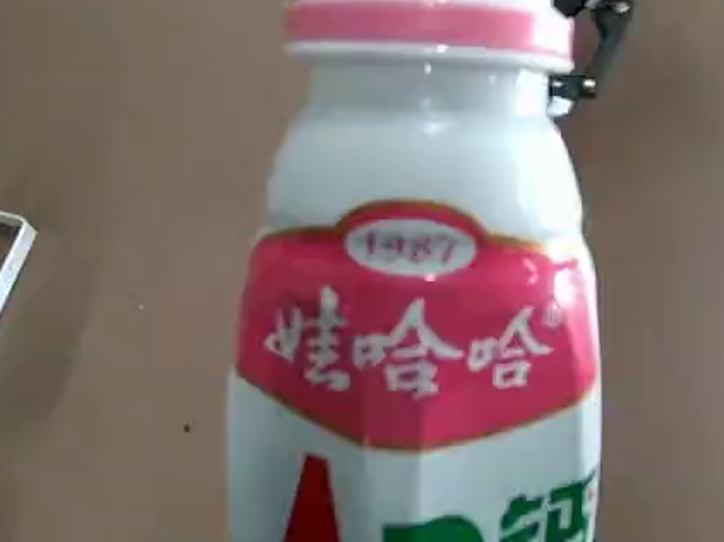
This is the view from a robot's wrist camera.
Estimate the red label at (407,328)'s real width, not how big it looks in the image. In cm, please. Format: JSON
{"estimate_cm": 2.8}
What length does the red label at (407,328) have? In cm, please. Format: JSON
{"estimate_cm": 4.5}
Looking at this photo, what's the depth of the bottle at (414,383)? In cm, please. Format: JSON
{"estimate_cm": 7.4}
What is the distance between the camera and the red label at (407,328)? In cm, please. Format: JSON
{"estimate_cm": 7.3}
